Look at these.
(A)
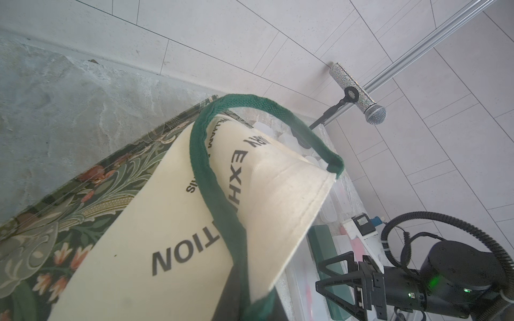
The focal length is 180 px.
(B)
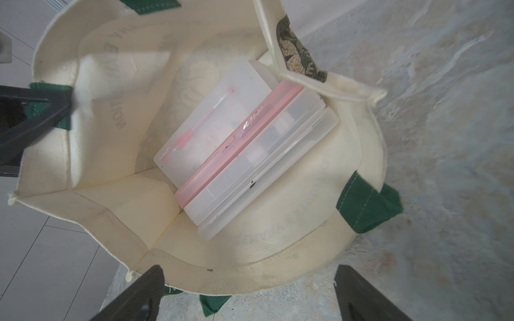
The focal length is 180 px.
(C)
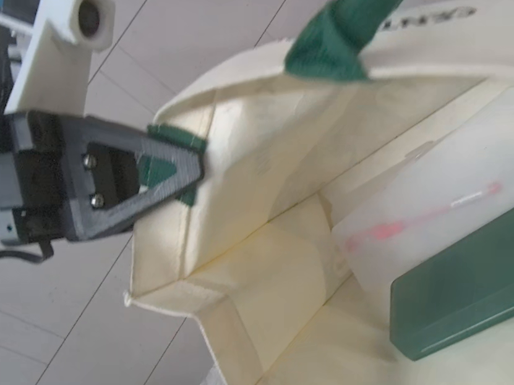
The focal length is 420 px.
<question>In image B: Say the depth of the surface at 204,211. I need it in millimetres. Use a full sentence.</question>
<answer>The depth of the surface at 204,211 is 239 mm.</answer>
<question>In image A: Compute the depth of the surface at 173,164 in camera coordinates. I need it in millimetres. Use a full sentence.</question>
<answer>Seen from the camera, the surface at 173,164 lies at a depth of 146 mm.</answer>
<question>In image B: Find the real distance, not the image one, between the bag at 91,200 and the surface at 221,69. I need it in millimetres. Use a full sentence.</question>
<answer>The distance from the bag at 91,200 to the surface at 221,69 is 221 mm.</answer>
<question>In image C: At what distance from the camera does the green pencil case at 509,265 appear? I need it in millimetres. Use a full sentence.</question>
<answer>The green pencil case at 509,265 lies at roughly 240 mm from the camera.</answer>
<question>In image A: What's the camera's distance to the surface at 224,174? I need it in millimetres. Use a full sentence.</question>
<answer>Relative to the camera, the surface at 224,174 sits at a depth of 127 mm.</answer>
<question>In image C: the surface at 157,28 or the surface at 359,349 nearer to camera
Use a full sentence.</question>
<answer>Comparing how far the surface at 157,28 and the surface at 359,349 are from the camera, the nearer is the surface at 359,349.</answer>
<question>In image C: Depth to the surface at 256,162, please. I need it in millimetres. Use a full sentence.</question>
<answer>The distance from the camera to the surface at 256,162 comes out to 255 mm.</answer>
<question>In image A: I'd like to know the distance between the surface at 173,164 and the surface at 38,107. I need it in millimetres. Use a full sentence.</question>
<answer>The real-world distance between the surface at 173,164 and the surface at 38,107 is approximately 272 mm.</answer>
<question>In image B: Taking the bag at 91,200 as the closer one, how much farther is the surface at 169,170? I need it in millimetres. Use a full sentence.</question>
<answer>The surface at 169,170 is farther from the camera than the bag at 91,200 by 84 mm.</answer>
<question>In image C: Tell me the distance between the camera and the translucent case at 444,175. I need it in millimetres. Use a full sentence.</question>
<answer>The translucent case at 444,175 has a depth from the camera of 293 mm.</answer>
